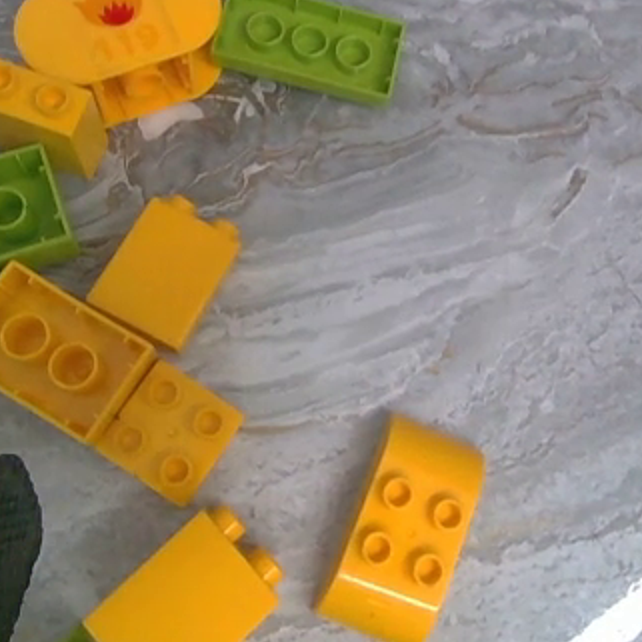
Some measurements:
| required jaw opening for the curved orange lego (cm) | 3.2 |
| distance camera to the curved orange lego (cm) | 22.7 |
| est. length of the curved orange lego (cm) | 6.1 |
